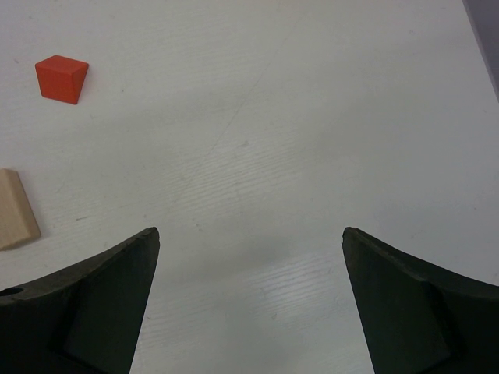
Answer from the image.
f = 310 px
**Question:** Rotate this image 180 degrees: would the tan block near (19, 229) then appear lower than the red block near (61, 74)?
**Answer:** no

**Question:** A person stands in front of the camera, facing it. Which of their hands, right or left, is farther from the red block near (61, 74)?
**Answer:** left

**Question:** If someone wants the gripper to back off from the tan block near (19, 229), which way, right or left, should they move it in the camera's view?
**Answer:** right

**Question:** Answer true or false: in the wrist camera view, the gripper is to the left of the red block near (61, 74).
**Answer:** false

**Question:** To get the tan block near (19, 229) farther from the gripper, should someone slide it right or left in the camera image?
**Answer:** left

